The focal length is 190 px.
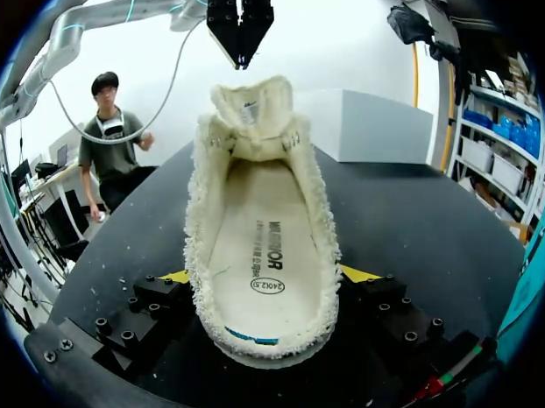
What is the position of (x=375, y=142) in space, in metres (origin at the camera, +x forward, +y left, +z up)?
(0.320, -0.209, 0.125)

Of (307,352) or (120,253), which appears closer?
(307,352)

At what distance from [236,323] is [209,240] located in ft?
0.167

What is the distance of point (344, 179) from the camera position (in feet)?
0.876

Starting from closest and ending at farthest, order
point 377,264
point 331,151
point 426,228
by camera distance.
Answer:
1. point 377,264
2. point 426,228
3. point 331,151

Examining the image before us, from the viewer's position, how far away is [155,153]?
136.3 cm

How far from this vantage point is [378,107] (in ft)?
0.916

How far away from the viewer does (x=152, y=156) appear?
137.2cm

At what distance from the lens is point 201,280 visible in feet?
0.259

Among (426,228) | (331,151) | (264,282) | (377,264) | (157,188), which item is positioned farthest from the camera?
(331,151)

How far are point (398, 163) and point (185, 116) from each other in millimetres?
1465

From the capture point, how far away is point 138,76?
97.8cm

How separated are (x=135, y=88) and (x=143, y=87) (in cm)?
9.3

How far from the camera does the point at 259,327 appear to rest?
0.069 metres

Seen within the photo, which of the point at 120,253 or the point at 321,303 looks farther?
the point at 120,253

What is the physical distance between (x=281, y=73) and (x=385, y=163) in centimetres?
122.5

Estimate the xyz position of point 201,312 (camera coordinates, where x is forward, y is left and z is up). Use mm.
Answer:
(67, 31, -48)

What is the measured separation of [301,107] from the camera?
1.599 ft

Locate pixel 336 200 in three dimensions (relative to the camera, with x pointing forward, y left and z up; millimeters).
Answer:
(212, -75, 4)

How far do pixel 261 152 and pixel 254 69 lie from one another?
1.368 metres

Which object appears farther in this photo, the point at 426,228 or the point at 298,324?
the point at 426,228

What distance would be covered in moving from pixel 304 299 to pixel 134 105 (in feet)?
6.025

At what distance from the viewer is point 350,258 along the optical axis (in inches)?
5.31
